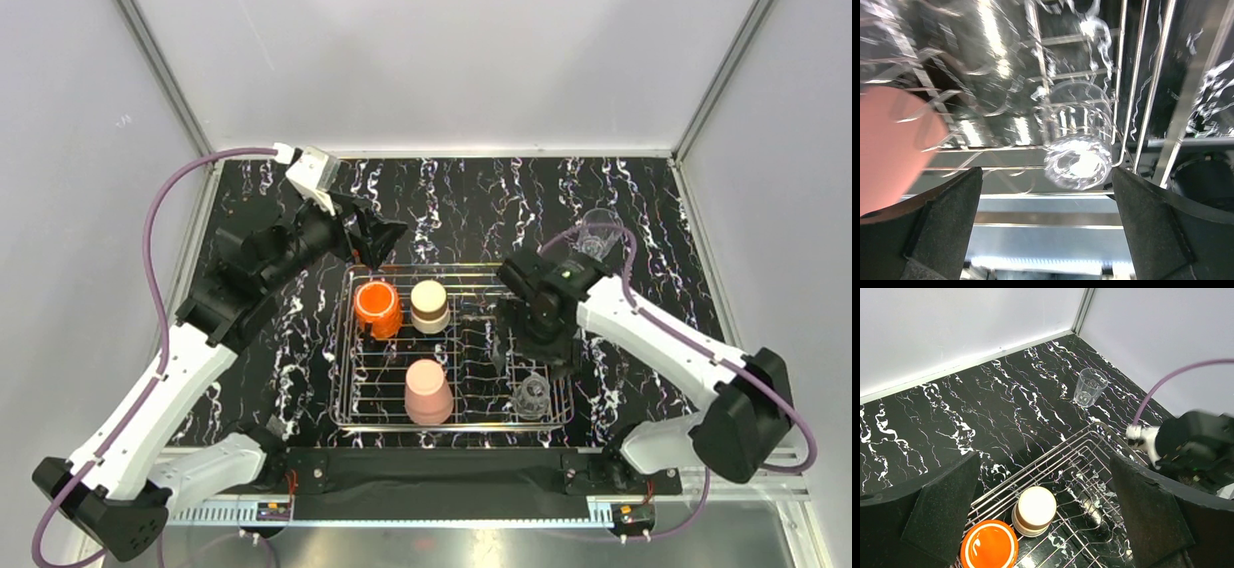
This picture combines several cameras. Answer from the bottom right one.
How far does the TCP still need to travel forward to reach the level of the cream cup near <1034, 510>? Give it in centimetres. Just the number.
5.8
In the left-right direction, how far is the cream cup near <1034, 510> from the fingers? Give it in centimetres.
left 1.9
